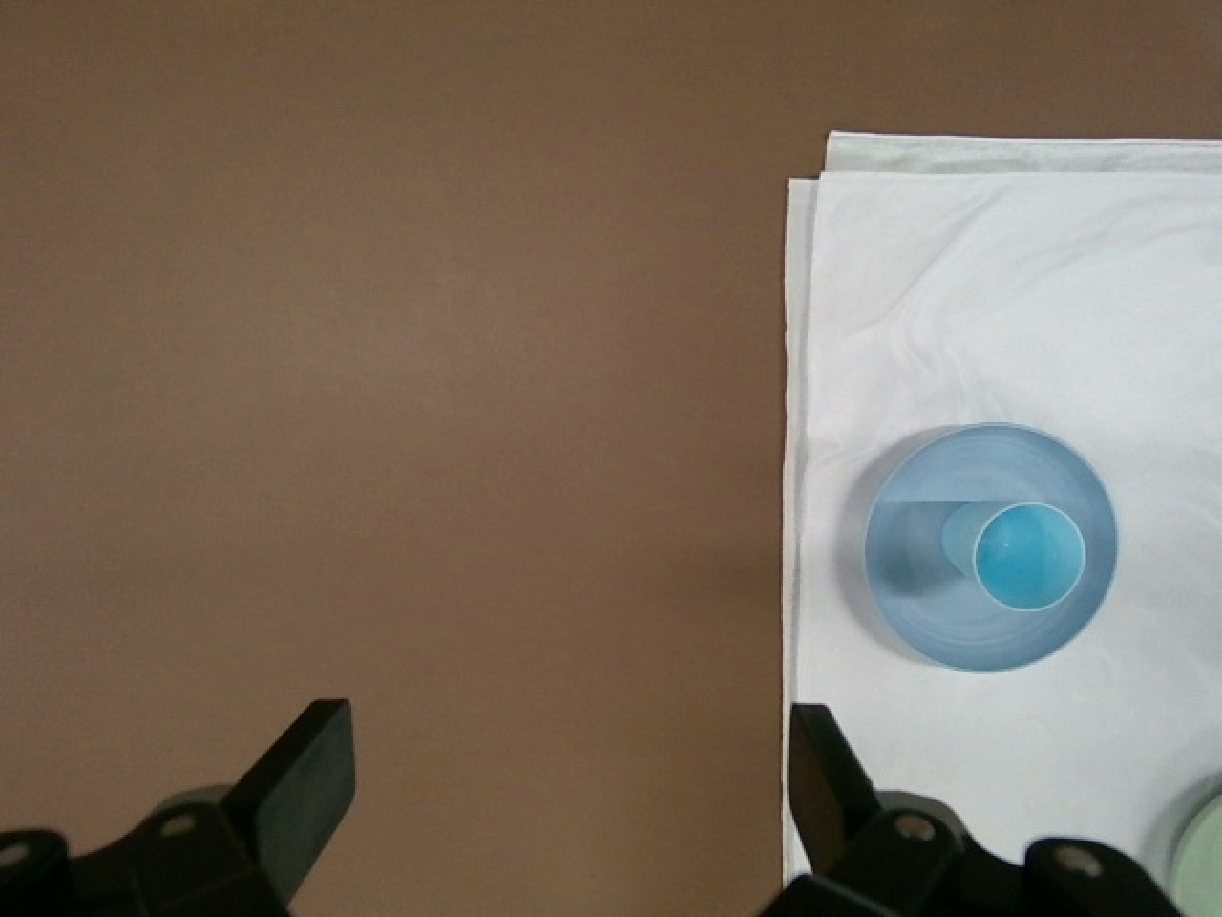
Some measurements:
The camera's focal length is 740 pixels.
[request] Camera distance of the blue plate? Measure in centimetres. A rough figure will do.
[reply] 59
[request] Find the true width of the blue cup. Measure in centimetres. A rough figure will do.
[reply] 9
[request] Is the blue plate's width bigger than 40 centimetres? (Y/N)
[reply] N
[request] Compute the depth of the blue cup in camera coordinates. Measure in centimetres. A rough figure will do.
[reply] 55
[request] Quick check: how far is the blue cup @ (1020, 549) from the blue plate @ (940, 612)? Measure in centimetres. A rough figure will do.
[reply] 8
